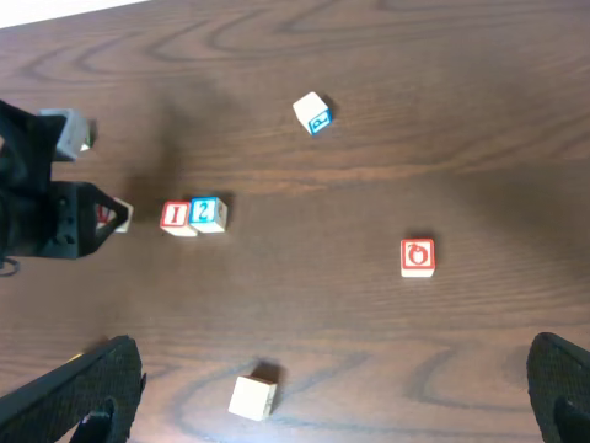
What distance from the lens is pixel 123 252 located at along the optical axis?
47.8 cm

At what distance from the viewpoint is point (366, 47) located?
49.9 cm

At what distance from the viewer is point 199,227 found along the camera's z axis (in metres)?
0.440

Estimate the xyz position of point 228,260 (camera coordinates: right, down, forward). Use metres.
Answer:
(-0.072, 0.042, 0.445)

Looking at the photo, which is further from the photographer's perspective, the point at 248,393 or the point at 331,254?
the point at 331,254

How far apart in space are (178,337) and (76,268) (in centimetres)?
15.9

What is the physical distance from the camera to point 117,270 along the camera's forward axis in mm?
472

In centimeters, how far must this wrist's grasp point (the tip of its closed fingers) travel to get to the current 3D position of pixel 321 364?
30.8

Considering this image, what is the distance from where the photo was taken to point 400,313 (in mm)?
382

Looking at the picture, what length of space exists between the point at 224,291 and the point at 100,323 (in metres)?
0.145

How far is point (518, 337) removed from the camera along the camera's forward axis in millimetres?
349

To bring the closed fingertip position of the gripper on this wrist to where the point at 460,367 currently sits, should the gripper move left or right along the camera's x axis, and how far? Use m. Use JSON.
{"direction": "right", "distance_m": 0.144}

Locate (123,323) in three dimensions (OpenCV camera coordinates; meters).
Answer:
(-0.185, 0.110, 0.449)

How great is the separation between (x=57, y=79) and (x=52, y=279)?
0.996ft

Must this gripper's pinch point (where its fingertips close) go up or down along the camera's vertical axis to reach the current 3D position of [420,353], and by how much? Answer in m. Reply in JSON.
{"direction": "down", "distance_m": 0.090}

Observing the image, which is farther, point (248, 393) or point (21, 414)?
point (248, 393)

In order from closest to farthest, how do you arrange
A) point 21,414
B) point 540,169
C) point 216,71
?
point 21,414 < point 540,169 < point 216,71

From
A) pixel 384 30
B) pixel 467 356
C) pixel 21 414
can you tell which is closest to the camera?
pixel 21 414

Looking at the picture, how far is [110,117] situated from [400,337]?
1.527 ft

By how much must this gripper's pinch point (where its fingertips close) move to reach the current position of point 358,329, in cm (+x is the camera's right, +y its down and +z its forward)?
(5.5, 7.1, 29.2)

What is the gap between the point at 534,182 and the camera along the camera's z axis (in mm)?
392

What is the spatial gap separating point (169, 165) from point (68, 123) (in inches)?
5.85

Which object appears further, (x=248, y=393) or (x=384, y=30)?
(x=384, y=30)

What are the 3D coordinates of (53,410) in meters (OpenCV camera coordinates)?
(-0.043, 0.034, 0.075)

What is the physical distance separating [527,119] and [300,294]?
1.021 feet

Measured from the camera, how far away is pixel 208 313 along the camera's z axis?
0.429 meters

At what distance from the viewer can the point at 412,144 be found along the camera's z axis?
43.9 centimetres
